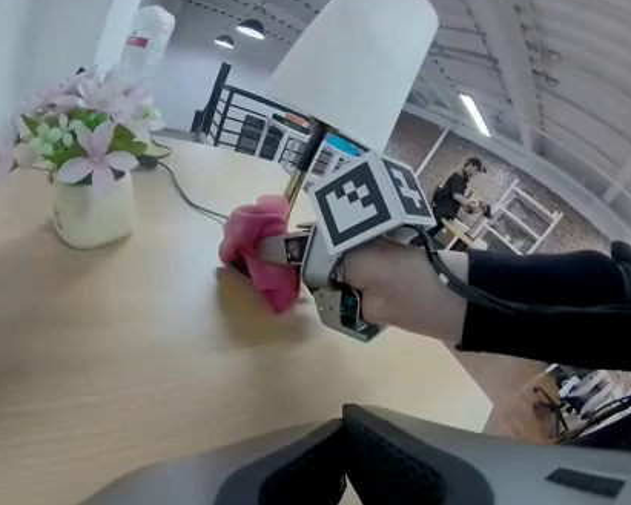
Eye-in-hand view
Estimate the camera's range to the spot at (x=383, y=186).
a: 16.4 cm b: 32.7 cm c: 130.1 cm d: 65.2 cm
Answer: a: 16.4 cm
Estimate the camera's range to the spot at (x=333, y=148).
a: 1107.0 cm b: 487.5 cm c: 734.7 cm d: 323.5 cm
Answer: d: 323.5 cm
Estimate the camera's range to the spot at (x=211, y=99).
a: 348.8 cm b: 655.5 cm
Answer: a: 348.8 cm
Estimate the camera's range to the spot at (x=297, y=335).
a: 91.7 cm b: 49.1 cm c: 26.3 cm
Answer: c: 26.3 cm
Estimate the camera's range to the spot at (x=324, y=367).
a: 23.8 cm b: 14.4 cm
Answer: a: 23.8 cm
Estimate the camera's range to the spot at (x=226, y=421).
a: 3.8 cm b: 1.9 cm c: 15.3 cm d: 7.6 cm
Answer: c: 15.3 cm
